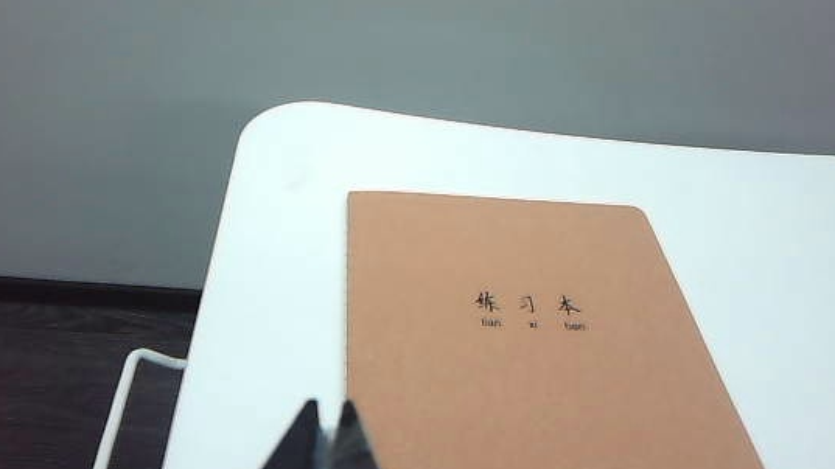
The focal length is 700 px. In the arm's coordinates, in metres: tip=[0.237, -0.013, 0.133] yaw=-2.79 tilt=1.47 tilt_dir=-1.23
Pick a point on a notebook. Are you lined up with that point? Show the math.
Notebook: pixel (531, 373)
Going straight down, the gripper lands: below the picture
Offset right in the picture ≈ 0.083 m
Offset up in the picture ≈ 0.155 m
Picture right, in the arm's axes = (cos(yaw), sin(yaw)) = (cos(-2.79), sin(-2.79)) = (-0.939, -0.344)
Picture up, in the arm's axes = (-sin(yaw), cos(yaw)) = (0.344, -0.939)
Move = offset right × picture right + offset up × picture up = 0.083 × (-0.939, -0.344) + 0.155 × (0.344, -0.939) = (-0.025, -0.174) m
Goal = tip + move = (0.237, -0.013) + (-0.025, -0.174) = (0.212, -0.187) m
Length of the move = √((-0.025)² + (-0.174)²) = 0.176 m
Lined up (within 0.02 m)? 0.176 ≥ 0.02, so no
